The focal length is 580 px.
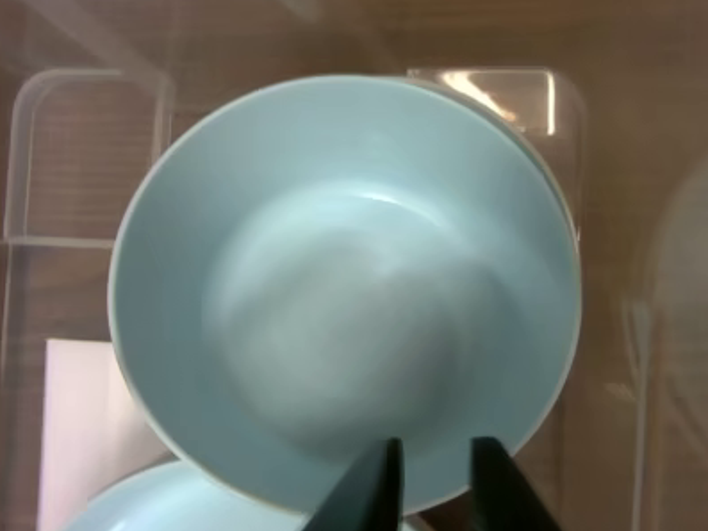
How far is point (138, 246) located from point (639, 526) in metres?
0.196

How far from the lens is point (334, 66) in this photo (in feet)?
0.786

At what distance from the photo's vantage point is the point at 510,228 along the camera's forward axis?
164mm

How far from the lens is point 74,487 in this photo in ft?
0.867

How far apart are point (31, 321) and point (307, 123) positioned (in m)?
0.178

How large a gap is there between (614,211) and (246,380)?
14.4 centimetres

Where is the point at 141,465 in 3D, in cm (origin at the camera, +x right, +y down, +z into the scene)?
(-8.8, 8.4, 25.5)

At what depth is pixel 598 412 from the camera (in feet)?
0.678

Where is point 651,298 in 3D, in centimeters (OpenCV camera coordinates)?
(11.0, 1.2, 20.3)

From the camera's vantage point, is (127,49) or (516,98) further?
(127,49)

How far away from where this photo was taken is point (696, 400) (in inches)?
7.77

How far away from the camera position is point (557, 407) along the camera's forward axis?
21.1cm

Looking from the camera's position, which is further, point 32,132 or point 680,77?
point 32,132

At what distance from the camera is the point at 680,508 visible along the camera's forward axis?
0.649 feet

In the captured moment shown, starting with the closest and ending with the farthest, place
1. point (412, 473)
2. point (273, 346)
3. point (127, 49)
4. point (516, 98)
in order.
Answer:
point (412, 473), point (273, 346), point (516, 98), point (127, 49)

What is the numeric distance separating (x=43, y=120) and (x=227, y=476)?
0.197 metres

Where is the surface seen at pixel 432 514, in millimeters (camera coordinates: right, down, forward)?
(30, 93, 214)

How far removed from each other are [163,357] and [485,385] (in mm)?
94

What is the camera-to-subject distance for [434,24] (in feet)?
0.752

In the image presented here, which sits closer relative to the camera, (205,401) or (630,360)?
(205,401)

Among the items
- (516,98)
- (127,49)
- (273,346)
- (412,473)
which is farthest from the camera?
(127,49)

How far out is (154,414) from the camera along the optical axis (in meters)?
0.165

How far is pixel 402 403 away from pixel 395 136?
3.21 inches
